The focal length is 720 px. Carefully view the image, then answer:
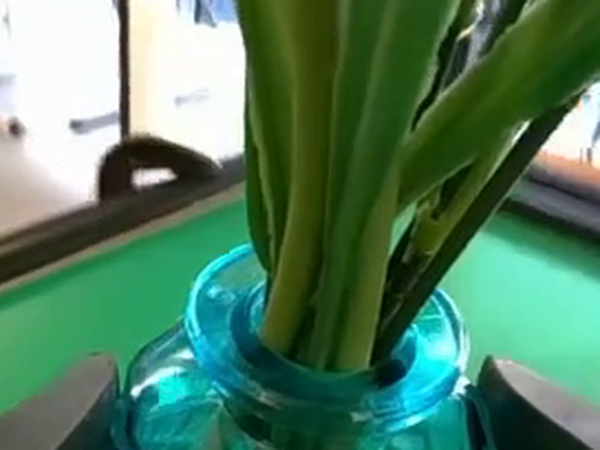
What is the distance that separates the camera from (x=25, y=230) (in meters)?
0.409

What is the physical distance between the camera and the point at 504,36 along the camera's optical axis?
0.216 ft

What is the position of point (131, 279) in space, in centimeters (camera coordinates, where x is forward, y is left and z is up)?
(39.4, 9.5, -3.1)

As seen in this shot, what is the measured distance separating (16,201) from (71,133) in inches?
23.08

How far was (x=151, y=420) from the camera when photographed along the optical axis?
0.302ft

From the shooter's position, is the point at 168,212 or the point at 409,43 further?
the point at 168,212

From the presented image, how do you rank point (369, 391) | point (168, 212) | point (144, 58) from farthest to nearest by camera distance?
point (144, 58) > point (168, 212) > point (369, 391)

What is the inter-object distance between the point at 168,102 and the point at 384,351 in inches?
89.37

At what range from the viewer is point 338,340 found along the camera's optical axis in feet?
0.275

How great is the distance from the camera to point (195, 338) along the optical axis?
0.091 meters

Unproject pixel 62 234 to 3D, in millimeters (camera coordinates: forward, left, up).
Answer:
(413, 141, -6)

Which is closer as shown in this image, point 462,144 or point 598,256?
point 462,144

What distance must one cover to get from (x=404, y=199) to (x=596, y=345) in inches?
13.73

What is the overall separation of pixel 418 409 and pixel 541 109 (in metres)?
0.038

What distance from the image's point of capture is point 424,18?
0.065 meters

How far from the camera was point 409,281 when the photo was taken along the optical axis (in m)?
0.084

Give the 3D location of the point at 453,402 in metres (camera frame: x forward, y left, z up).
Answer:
(0.092, -0.019, -0.023)

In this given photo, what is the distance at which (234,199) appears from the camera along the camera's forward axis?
496 millimetres

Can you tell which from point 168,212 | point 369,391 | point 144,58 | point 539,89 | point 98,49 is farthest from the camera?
point 98,49

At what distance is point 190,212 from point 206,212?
1.0 centimetres

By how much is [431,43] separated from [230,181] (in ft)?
1.471

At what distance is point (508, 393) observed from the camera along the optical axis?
0.316ft

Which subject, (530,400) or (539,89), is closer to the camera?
(539,89)
